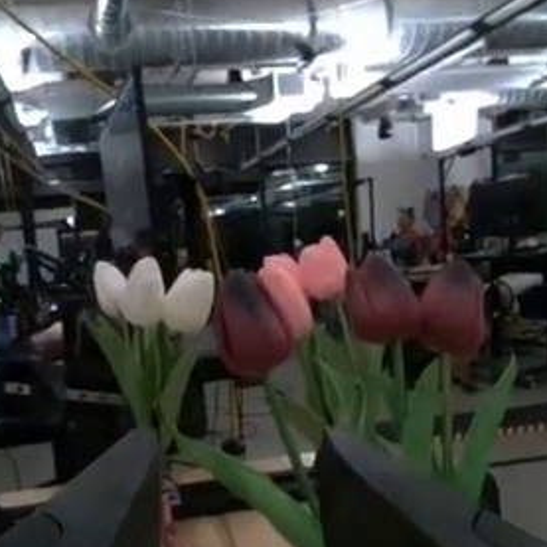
**Question:** To centre the green leaf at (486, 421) in the photo, should the camera be panned left or right?
**Answer:** right

**Question:** If a printed copy of the photo were rotated by 180 degrees twice, where would the green leaf be, left or right?
**Answer:** right

